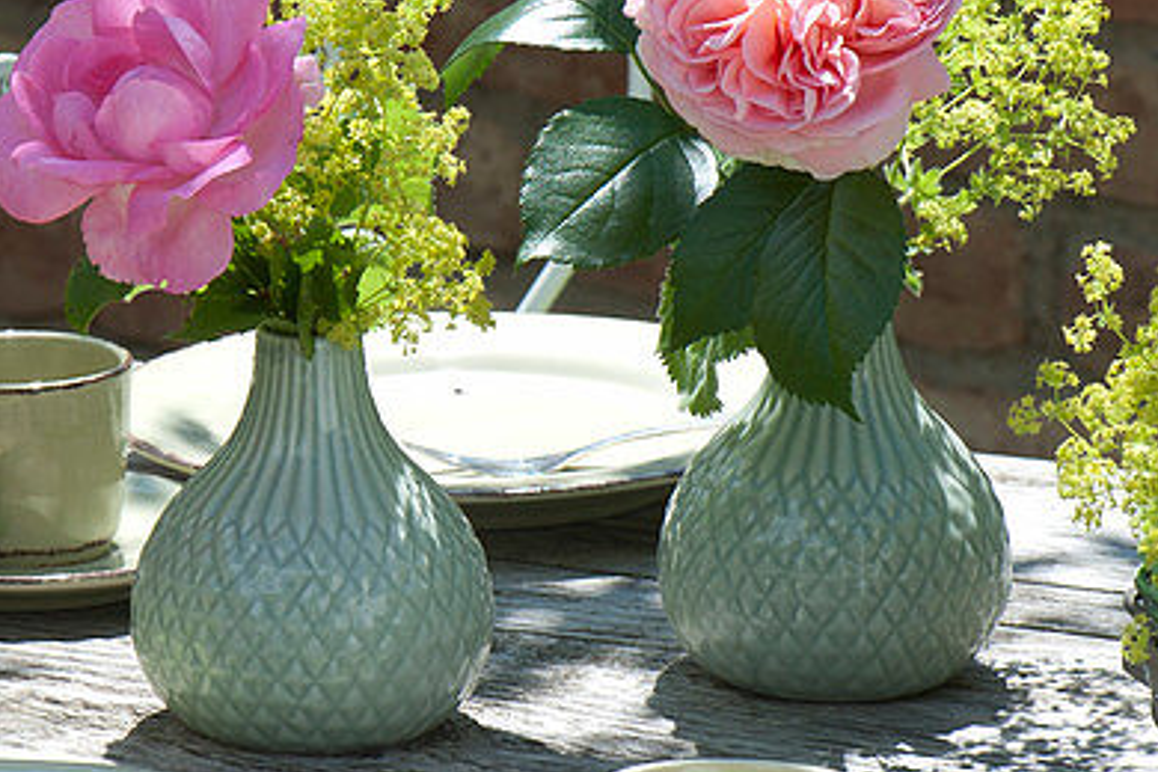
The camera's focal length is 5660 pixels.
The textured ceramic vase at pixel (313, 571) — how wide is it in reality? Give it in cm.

approx. 10cm

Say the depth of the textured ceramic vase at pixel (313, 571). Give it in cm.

approx. 161cm

